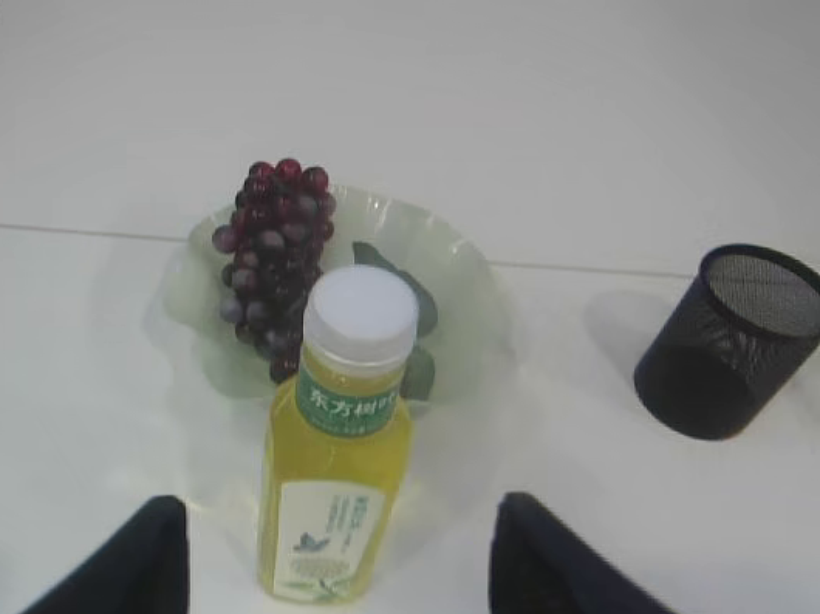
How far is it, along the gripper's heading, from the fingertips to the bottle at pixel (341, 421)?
~15.0 cm.
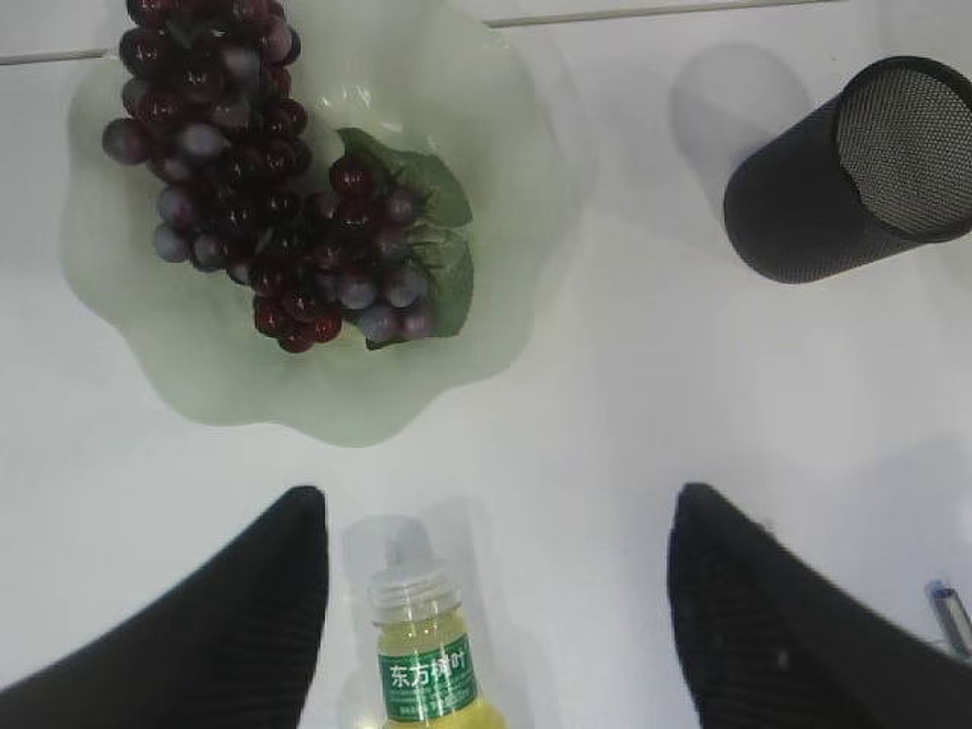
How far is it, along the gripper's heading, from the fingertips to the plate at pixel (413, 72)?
~29.0 cm.
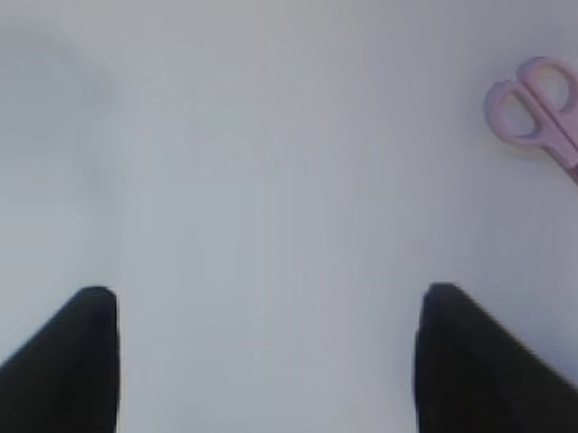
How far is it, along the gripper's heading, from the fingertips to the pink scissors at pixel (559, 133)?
~27.5 cm.
